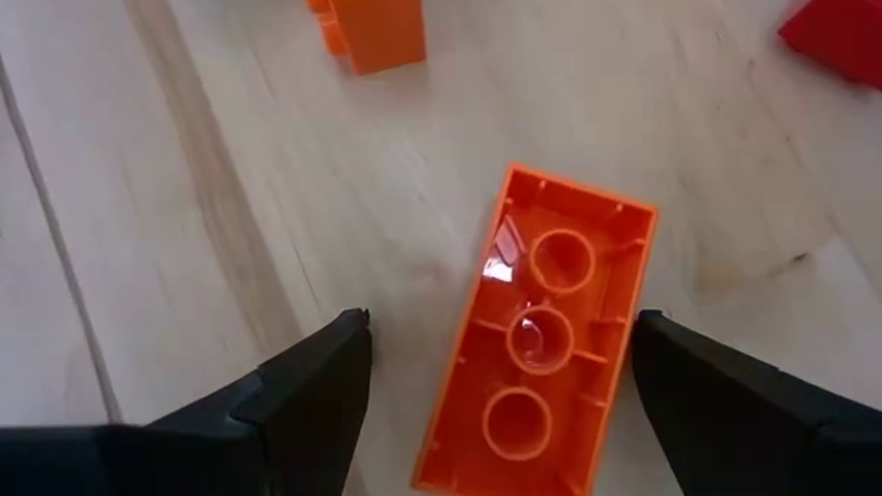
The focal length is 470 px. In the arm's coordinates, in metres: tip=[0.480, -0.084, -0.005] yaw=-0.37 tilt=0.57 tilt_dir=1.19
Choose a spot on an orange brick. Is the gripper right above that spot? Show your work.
Orange brick: pixel (537, 338)
Spot straight below the gripper: (504, 330)
Gap right in the picture ~ 0.004 m
Gap up in the picture ~ -0.003 m
Picture right, in the arm's axes = (cos(yaw), sin(yaw)) = (cos(-0.37), sin(-0.37)) = (0.932, -0.362)
Picture up, in the arm's axes = (-sin(yaw), cos(yaw)) = (0.362, 0.932)
Move = gap right * picture right + gap up * picture up = 0.004 * (0.932, -0.362) + (-0.003) * (0.362, 0.932) = (0.003, -0.004) m
Target = tip + move = (0.480, -0.084) + (0.003, -0.004) = (0.483, -0.088) m
Length of the move = sqrt(0.003**2 + (-0.004)**2) = 0.005 m
Lined up (within 0.02 m)? 0.005 < 0.02, so yes
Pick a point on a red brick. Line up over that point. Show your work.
Red brick: pixel (859, 29)
Spot straight below the gripper: (504, 330)
Gap right in the picture ~ 0.082 m
Gap up in the picture ~ 0.067 m
Picture right, in the arm's axes = (cos(yaw), sin(yaw)) = (cos(-0.37), sin(-0.37)) = (0.932, -0.362)
Picture up, in the arm's axes = (-sin(yaw), cos(yaw)) = (0.362, 0.932)
Move = gap right * picture right + gap up * picture up = 0.082 * (0.932, -0.362) + 0.067 * (0.362, 0.932) = (0.101, 0.033) m
Target = tip + move = (0.480, -0.084) + (0.101, 0.033) = (0.581, -0.051) m
Length of the move = sqrt(0.101**2 + 0.033**2) = 0.106 m
Lined up before moving (within 0.02 m)? 0.106 >= 0.02, so no
